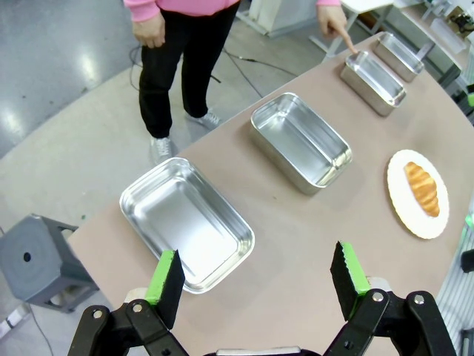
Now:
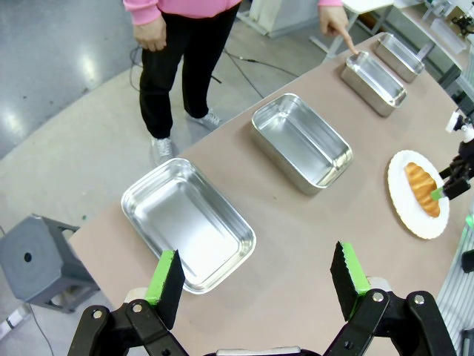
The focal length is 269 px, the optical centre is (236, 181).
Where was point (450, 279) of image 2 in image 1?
[449, 279]
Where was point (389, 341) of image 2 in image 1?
[389, 341]
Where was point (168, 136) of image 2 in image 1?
[167, 135]
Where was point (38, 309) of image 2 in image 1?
[38, 309]
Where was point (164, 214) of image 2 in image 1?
[163, 214]
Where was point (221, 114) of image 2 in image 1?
[221, 114]
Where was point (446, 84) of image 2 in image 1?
[445, 84]
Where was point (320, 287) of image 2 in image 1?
[319, 287]
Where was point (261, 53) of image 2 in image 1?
[260, 53]
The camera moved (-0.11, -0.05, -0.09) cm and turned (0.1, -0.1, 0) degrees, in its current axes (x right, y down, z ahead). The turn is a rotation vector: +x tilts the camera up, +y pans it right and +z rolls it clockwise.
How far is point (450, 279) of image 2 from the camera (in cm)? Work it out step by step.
In image 1: (449, 279)
Lens distortion: too large to triangulate
Depth by eye ≈ 58.8 cm
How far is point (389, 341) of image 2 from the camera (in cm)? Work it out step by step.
In image 1: (389, 341)
Lens distortion: too large to triangulate
Depth by eye ≈ 39.7 cm
